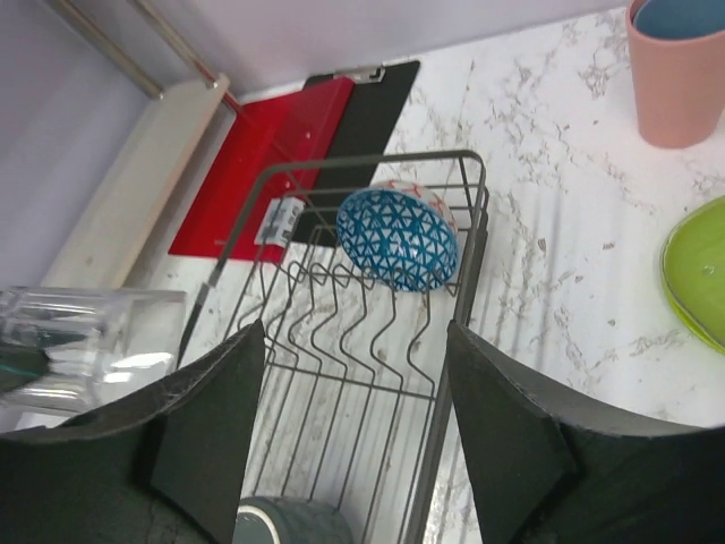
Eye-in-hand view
Q: Straight-line distance, the spot at pixel 73,362 to the lime-green plate at 702,272, in inches?
A: 16.8 inches
Q: Which one is closer to the lens, the lime-green plate at 702,272 or the spot at pixel 519,495, in this image?
A: The spot at pixel 519,495
Q: Depth estimate for the spot at pixel 354,306, please. Answer in inches.
A: 19.2 inches
Q: I need to know: is the spot at pixel 607,411 nearer the camera than the spot at pixel 374,76 is? (yes/no)
A: Yes
Q: Checking: how far is the spot at pixel 73,362 from my camera right now, in inches?
A: 8.5 inches
